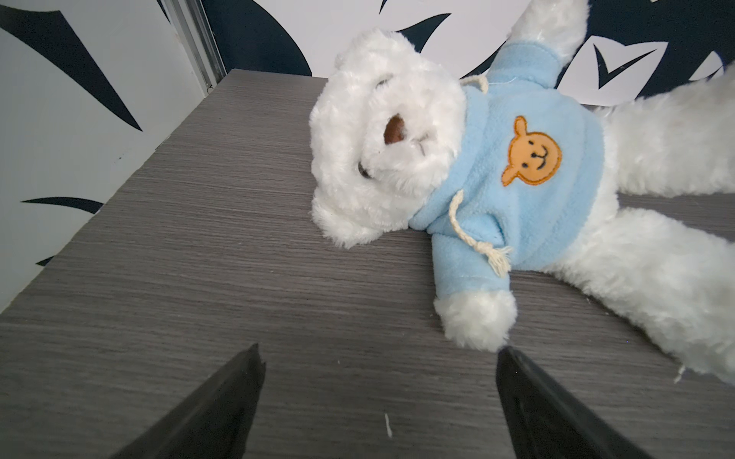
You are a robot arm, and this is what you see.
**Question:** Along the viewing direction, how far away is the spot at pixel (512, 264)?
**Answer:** about 7 inches

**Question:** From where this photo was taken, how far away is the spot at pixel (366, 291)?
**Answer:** about 7 inches

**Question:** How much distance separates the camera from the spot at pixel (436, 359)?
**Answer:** about 6 inches

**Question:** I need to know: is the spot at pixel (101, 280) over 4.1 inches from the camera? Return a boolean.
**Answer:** true

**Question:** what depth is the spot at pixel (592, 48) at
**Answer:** about 14 inches

